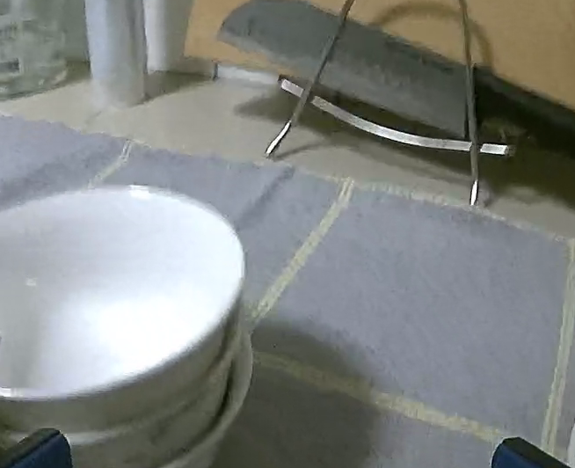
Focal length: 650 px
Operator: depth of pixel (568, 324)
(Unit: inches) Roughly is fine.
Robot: 12
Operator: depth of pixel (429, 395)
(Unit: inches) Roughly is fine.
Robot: 11
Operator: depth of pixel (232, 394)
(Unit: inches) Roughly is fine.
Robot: 8
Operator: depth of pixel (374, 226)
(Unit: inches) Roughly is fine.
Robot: 15
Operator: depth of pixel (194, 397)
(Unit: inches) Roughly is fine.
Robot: 7
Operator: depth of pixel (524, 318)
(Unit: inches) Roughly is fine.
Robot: 12
